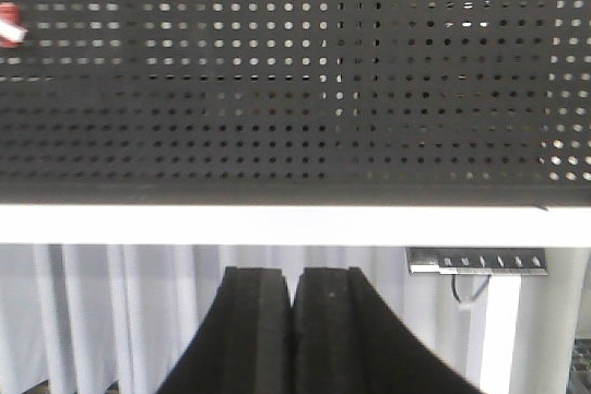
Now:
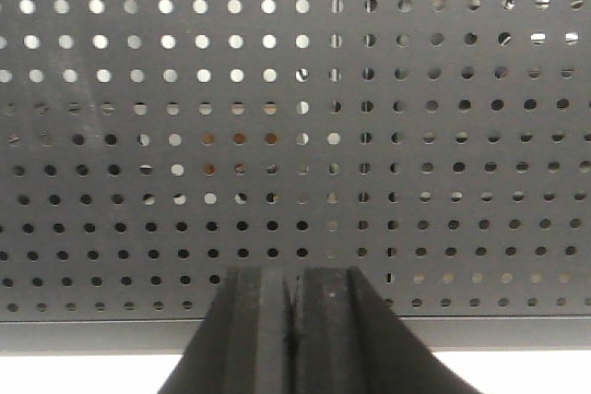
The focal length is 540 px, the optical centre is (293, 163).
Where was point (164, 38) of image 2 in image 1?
[251, 23]
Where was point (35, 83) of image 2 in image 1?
[182, 48]
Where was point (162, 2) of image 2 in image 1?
[251, 5]
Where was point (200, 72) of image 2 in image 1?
[267, 42]
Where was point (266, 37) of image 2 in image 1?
[304, 23]
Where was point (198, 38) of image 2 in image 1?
[269, 23]
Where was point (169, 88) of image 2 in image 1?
[251, 50]
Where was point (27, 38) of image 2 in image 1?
[180, 24]
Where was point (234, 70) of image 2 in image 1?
[285, 41]
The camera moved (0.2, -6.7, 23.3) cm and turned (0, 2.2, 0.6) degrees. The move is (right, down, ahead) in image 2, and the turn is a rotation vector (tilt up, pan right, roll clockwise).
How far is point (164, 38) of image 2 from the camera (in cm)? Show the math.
Match in image 1: (251, 23)
Lens distortion: small
With the camera's turn undone = (251, 23) rotated by (0, -2.2, -0.6) degrees = (229, 23)
Parallax in x = 229 − 164 = 65 px
Pixels from centre = 229 − 293 = -64 px
Depth = (focal length × move right − pixels from centre × move ahead) / parallax = (540 × 0.2 − (-64) × 23.3) / 65 = (108 − (-1491.2)) / 65 = 1599.2 / 65 = 24.6 cm
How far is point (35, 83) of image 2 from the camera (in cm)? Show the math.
Match in image 1: (182, 48)
Lens distortion: small
With the camera's turn undone = (182, 48) rotated by (0, -2.2, -0.6) degrees = (159, 48)
Parallax in x = 159 − 35 = 124 px
Pixels from centre = 159 − 293 = -134 px
Depth = (focal length × move right − pixels from centre × move ahead) / parallax = (540 × 0.2 − (-134) × 23.3) / 124 = (108 − (-3122.2)) / 124 = 3230.2 / 124 = 26.0 cm
